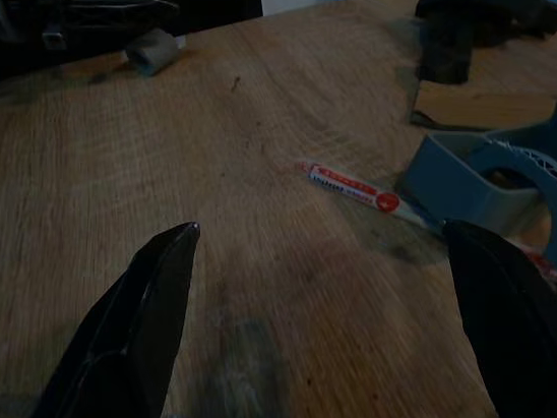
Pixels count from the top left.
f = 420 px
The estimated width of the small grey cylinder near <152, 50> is 3.9 centimeters.
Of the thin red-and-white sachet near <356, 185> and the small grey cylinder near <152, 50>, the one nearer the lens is the thin red-and-white sachet.
